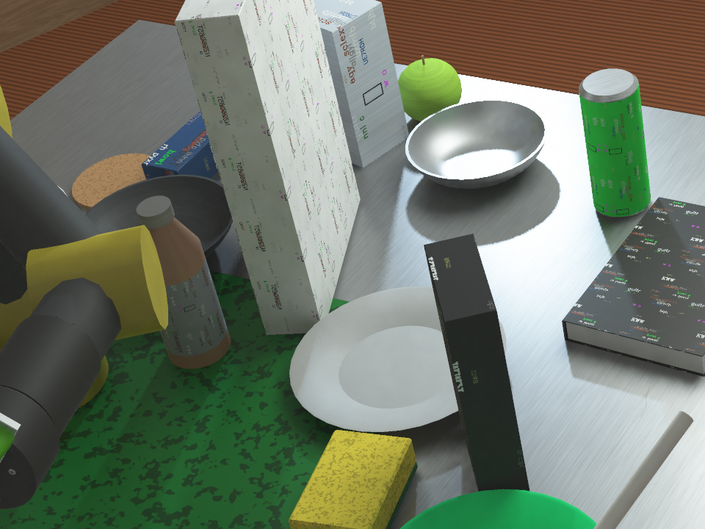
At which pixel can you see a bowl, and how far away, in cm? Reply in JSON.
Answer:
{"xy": [476, 142], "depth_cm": 164.6}

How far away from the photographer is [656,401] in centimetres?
130.4

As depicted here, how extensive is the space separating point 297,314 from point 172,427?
0.151 metres

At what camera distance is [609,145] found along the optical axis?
4.769 feet

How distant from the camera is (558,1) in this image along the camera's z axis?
367.9 cm

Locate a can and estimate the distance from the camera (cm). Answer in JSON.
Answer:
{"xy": [615, 142], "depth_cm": 145.1}

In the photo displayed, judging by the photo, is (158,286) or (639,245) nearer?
(158,286)

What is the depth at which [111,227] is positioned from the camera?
1629 mm

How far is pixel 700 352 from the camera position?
1306 mm

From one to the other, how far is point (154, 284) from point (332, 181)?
35.3 centimetres

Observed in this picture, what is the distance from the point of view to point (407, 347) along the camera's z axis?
1407mm

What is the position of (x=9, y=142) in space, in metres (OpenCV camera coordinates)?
(-0.263, -0.093, 1.252)

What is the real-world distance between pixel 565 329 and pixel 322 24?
0.409 meters

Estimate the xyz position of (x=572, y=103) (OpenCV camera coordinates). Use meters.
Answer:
(0.227, -0.166, 1.678)

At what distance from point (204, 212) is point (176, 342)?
226 mm

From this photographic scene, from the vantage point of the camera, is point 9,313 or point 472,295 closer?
point 472,295

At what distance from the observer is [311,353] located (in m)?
1.412

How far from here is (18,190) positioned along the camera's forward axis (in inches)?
47.87
